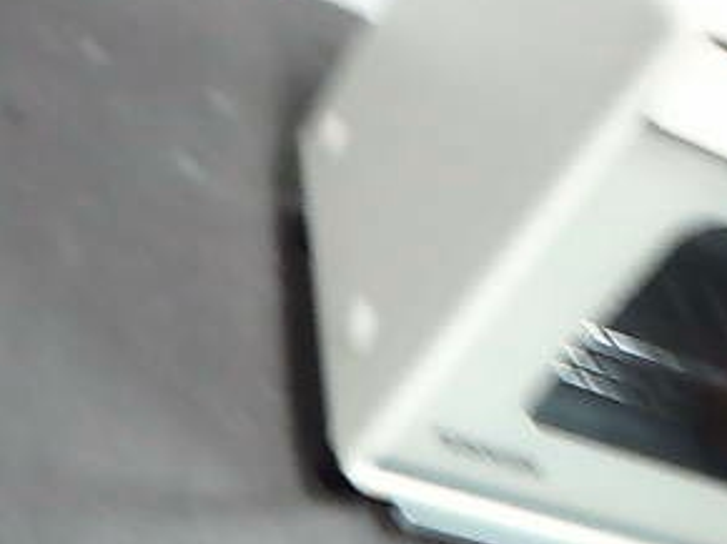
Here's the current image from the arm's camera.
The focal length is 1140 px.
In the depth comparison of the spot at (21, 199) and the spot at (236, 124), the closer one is the spot at (21, 199).
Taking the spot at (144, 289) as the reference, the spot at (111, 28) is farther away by 14.7 centimetres.
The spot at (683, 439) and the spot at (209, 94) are 31.3 centimetres apart.
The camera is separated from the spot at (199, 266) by 46.0 centimetres.
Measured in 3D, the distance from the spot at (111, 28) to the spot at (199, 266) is 17.8 centimetres.
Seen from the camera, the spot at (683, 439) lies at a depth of 36.5 centimetres.
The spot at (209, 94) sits 57.8 centimetres from the camera.
